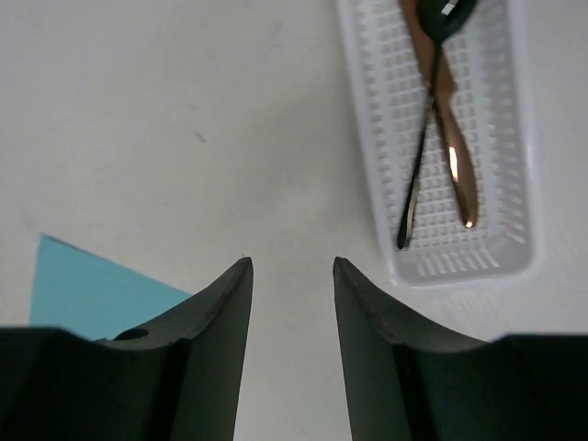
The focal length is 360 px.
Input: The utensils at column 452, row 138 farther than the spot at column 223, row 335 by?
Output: 184 millimeters.
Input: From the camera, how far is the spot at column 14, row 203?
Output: It's about 391 millimeters away.
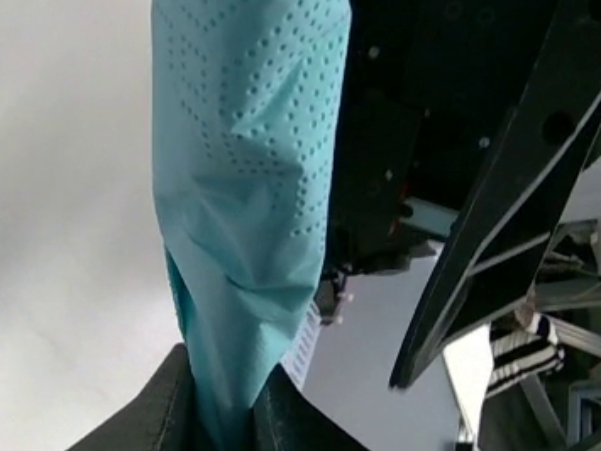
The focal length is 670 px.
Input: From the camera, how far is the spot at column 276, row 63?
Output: It's about 89 millimeters away.
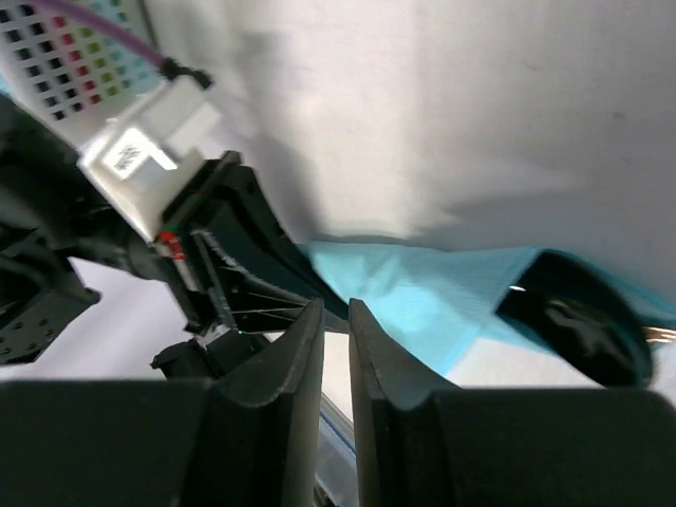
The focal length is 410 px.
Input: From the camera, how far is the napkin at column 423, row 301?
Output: It's about 175 millimeters away.
